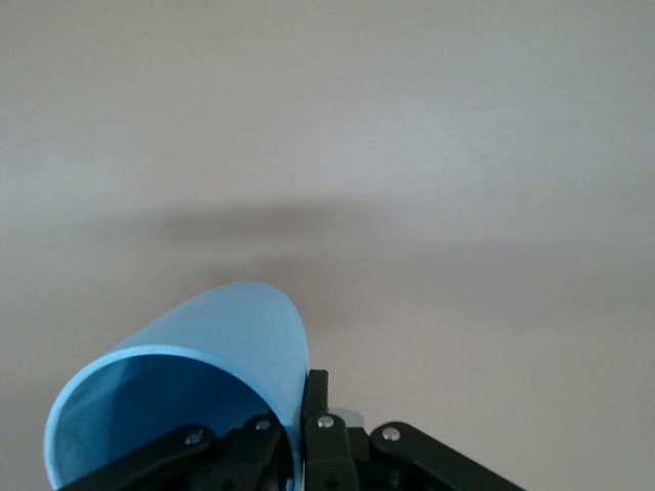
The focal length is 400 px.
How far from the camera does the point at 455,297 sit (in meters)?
0.36

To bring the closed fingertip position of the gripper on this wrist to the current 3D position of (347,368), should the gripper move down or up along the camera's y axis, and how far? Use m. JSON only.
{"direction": "down", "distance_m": 0.057}

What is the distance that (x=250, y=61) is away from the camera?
0.34 m

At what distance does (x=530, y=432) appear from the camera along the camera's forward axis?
38.2 centimetres

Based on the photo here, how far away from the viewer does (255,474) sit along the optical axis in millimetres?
89

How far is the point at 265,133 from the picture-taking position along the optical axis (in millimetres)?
350

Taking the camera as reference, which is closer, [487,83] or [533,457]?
[487,83]

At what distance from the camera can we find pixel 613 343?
0.36m

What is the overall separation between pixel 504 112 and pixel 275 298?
0.25m

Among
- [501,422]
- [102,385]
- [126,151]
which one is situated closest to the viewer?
[102,385]

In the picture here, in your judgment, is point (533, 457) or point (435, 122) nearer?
point (435, 122)

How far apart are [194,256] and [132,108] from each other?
14.3cm

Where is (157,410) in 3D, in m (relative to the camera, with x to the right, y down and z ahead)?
(-0.074, 0.070, 0.169)

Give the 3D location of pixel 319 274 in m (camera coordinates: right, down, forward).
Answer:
(-0.010, 0.026, 0.368)

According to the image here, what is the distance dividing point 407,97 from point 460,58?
0.175 ft

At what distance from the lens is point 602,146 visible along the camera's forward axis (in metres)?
0.34

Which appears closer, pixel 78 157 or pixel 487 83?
pixel 487 83

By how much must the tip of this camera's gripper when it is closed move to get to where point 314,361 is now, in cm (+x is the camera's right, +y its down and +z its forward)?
(-0.4, 5.1, 21.7)

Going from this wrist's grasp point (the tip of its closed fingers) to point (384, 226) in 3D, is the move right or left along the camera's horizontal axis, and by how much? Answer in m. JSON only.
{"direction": "right", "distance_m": 0.060}

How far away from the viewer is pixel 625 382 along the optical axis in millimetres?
370

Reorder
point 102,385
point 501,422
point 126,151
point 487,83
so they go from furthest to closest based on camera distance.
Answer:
point 501,422 > point 126,151 > point 487,83 > point 102,385

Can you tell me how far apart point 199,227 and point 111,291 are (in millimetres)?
109

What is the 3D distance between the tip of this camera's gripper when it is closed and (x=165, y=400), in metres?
0.06

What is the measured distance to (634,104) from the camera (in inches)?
13.08

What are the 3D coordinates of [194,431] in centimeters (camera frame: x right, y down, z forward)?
(-3.8, 5.2, 11.1)

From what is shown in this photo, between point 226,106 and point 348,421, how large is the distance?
1.023 ft

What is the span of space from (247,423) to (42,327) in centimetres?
37.5
